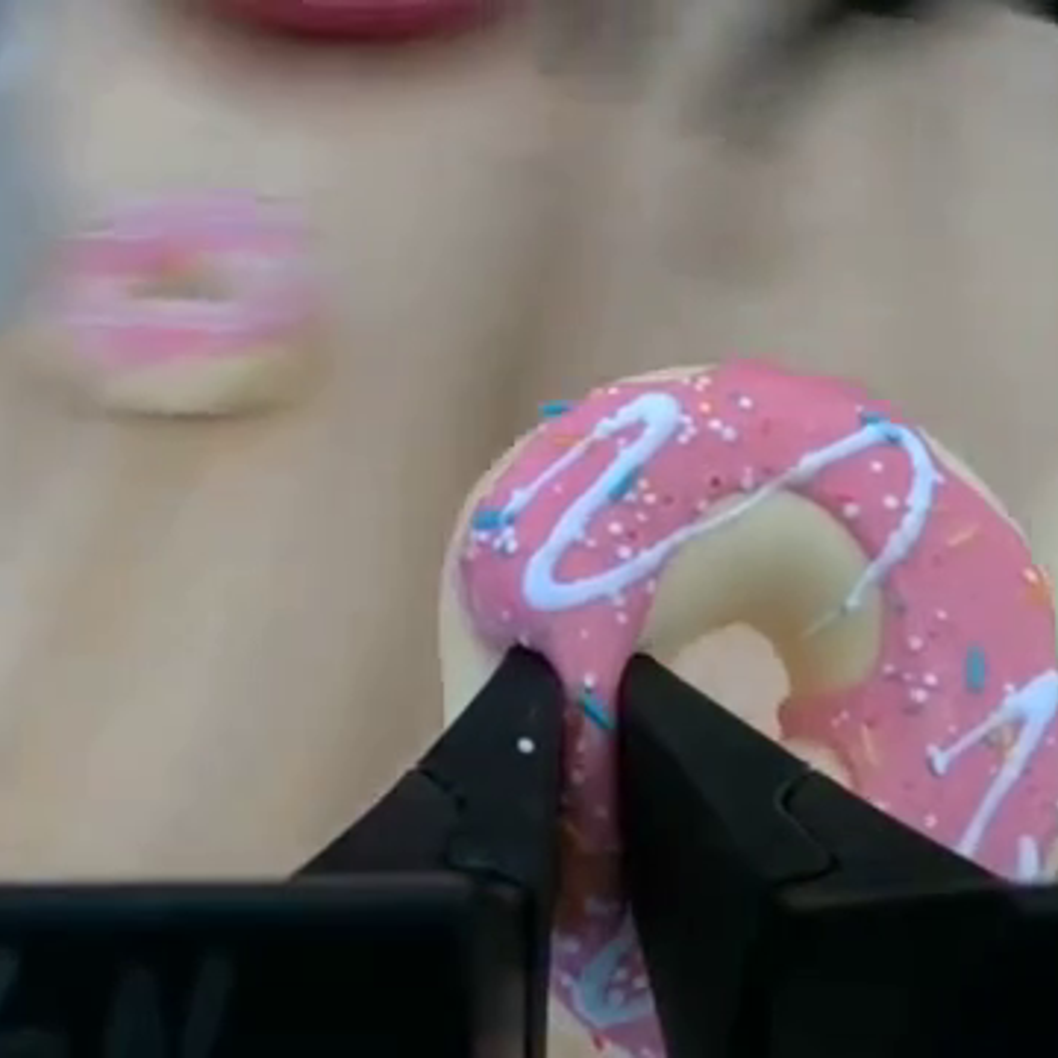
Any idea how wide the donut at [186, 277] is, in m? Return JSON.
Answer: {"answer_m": 0.072}
